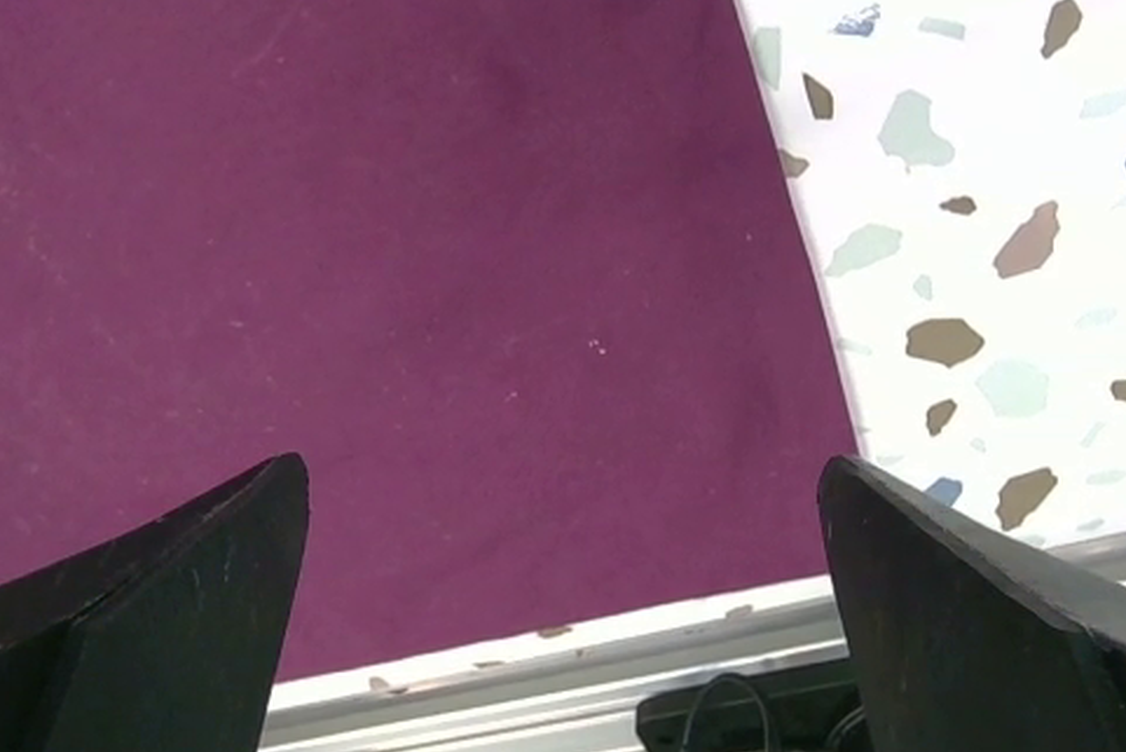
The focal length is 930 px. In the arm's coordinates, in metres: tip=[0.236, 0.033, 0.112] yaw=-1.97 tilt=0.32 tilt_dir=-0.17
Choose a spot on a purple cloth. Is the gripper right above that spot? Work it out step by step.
Purple cloth: at (253, 125)
Spot straight below the gripper: (597, 221)
Offset right in the picture: about -0.086 m
Offset up in the picture: about 0.024 m
Picture right, in the arm's axes = (cos(yaw), sin(yaw)) = (cos(-1.97), sin(-1.97)) = (-0.389, -0.921)
Picture up, in the arm's axes = (-sin(yaw), cos(yaw)) = (0.921, -0.389)
Move = offset right * picture right + offset up * picture up = -0.086 * (-0.389, -0.921) + 0.024 * (0.921, -0.389) = (0.056, 0.070) m
New position = tip + move = (0.236, 0.033) + (0.056, 0.070) = (0.292, 0.103) m
Length of the move = sqrt(0.056^2 + 0.070^2) = 0.090 m
Lined up (within 0.02 m)? 0.090 >= 0.02, so no
